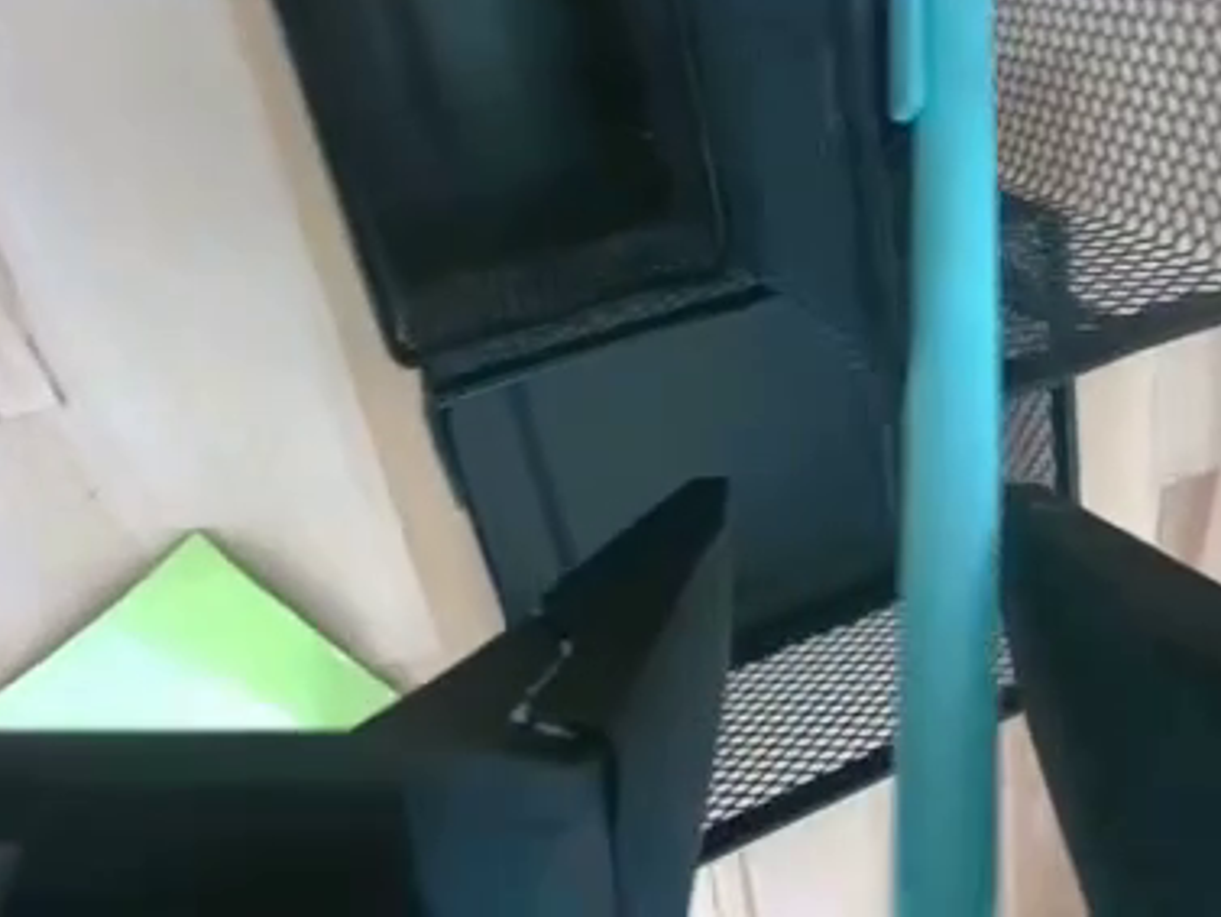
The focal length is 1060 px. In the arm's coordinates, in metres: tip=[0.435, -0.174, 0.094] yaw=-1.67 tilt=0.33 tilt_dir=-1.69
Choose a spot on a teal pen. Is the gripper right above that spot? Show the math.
Teal pen: at (950, 332)
Spot straight below the gripper: (870, 517)
Gap right in the picture ≈ 0.005 m
Gap up in the picture ≈ 0.022 m
Picture right, in the arm's axes = (cos(yaw), sin(yaw)) = (cos(-1.67), sin(-1.67)) = (-0.099, -0.995)
Picture up, in the arm's axes = (-sin(yaw), cos(yaw)) = (0.995, -0.099)
Move = gap right × picture right + gap up × picture up = 0.005 × (-0.099, -0.995) + 0.022 × (0.995, -0.099) = (0.021, -0.007) m
Target = tip + move = (0.435, -0.174) + (0.021, -0.007) = (0.456, -0.181) m
Distance to move = √(0.021² + (-0.007)²) = 0.022 m
Lined up (within 0.02 m)? 0.022 ≥ 0.02, so no
